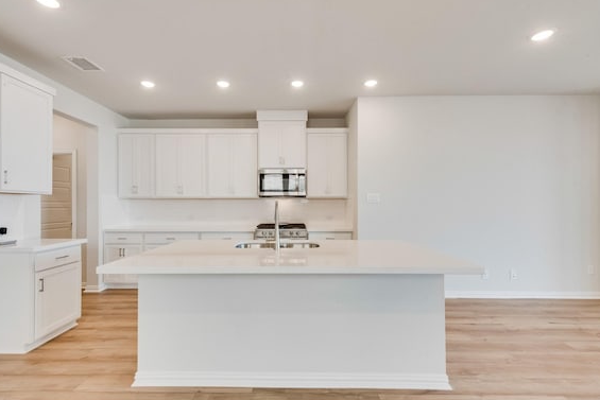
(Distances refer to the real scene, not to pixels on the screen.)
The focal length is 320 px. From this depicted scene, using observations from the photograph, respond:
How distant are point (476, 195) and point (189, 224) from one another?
413 cm

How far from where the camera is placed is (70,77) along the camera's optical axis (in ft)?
11.3

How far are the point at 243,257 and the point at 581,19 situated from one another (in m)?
2.98

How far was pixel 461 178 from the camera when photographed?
4.18 m

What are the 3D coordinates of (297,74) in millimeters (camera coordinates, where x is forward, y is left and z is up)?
(3401, 25, 1311)

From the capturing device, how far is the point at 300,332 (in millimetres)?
2109

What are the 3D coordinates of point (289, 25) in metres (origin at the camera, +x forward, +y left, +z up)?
(2.45, 0.08, 1.31)

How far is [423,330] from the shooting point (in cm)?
211

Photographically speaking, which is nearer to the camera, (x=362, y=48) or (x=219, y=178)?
(x=362, y=48)

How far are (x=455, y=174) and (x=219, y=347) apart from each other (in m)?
3.50

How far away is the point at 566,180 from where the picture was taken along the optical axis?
4.17 m

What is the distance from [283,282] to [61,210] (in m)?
4.45

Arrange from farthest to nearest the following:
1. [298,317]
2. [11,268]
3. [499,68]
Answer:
[499,68]
[11,268]
[298,317]

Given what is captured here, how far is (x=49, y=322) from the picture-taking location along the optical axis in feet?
9.01

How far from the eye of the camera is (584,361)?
254 centimetres

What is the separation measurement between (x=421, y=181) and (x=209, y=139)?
3.07 meters

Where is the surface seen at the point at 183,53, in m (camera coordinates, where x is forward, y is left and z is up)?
(2.89, 1.05, 1.31)

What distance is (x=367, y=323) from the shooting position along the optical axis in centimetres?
211

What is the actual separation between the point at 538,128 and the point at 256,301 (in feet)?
13.8

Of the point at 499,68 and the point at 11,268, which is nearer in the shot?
the point at 11,268

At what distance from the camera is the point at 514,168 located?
13.7ft

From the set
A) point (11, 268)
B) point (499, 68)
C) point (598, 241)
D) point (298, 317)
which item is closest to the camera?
point (298, 317)
